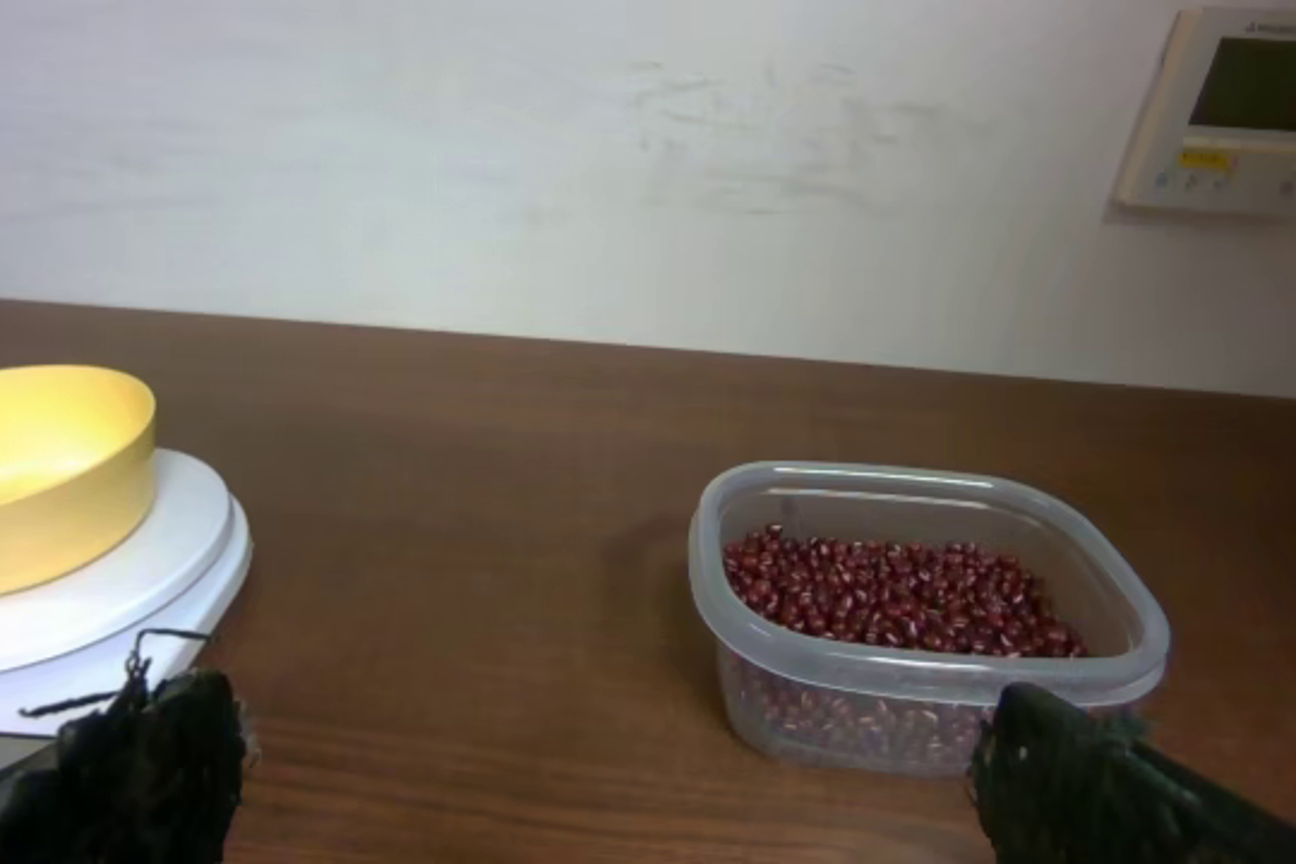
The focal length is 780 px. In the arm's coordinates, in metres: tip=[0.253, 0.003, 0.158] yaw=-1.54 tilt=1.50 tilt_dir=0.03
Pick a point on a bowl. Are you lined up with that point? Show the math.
Bowl: at (6, 454)
Spot straight below the gripper: below the picture
Offset right in the picture ≈ -0.275 m
Offset up in the picture ≈ 0.232 m
Picture right, in the arm's axes = (cos(yaw), sin(yaw)) = (cos(-1.54), sin(-1.54)) = (0.031, -1.000)
Picture up, in the arm's axes = (-sin(yaw), cos(yaw)) = (1.000, 0.031)
Move = offset right · picture right + offset up · picture up = -0.275 · (0.031, -1.000) + 0.232 · (1.000, 0.031) = (0.223, 0.282) m
Target = tip + move = (0.253, 0.003) + (0.223, 0.282) = (0.476, 0.285) m
Length of the move = √(0.223² + 0.282²) = 0.360 m
Lined up (within 0.02 m)? 0.360 ≥ 0.02, so no
